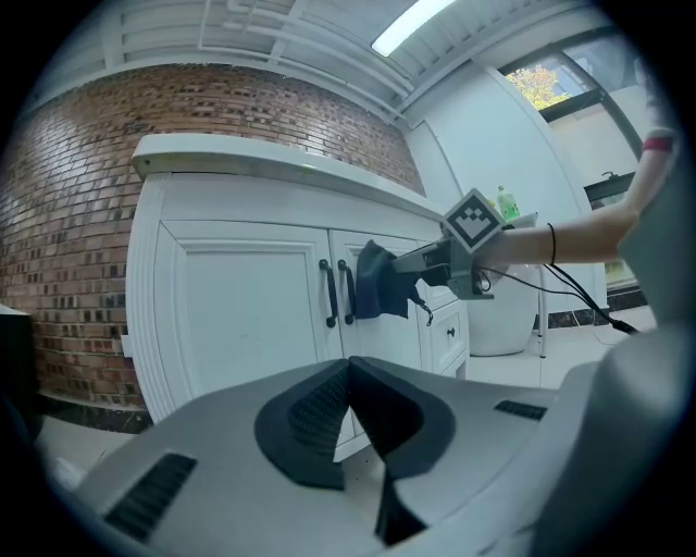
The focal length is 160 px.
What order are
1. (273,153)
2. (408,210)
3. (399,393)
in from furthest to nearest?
(408,210)
(273,153)
(399,393)

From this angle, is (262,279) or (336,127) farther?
(336,127)

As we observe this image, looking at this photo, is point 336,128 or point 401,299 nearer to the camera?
point 401,299

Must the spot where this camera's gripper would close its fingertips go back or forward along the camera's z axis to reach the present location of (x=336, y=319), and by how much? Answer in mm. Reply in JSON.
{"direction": "forward", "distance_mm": 194}

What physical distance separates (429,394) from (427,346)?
0.474 m

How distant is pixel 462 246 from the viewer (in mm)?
194

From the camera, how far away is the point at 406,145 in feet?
5.675

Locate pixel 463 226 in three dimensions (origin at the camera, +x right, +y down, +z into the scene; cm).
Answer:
(15.6, -6.5, 18.5)

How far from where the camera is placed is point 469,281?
0.208 meters

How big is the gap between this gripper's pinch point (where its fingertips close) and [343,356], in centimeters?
21.6

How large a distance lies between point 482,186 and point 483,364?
5.135ft

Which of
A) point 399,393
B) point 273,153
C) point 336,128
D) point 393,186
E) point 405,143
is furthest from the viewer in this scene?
point 405,143

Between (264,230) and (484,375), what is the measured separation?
3.905ft

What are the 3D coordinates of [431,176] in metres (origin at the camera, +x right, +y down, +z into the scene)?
(0.986, -1.144, 1.607)

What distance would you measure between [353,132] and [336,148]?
0.405m

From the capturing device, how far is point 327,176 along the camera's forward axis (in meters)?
0.300

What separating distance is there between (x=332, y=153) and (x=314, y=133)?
215 mm

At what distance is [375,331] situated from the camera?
0.351 meters

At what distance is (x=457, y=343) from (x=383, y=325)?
449 mm

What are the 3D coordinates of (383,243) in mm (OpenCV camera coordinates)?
(94, -82, 403)

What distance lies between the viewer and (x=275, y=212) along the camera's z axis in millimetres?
270

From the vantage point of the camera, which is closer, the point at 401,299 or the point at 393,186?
the point at 401,299

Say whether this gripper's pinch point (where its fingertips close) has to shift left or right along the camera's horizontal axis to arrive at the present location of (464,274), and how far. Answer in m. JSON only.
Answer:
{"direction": "right", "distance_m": 0.162}

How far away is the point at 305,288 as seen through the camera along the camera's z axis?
0.285m

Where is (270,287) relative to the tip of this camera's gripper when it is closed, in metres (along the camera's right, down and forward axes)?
(-0.131, -0.034, 0.143)

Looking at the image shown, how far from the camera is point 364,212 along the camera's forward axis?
1.264 feet

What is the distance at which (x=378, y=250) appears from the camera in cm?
31.9
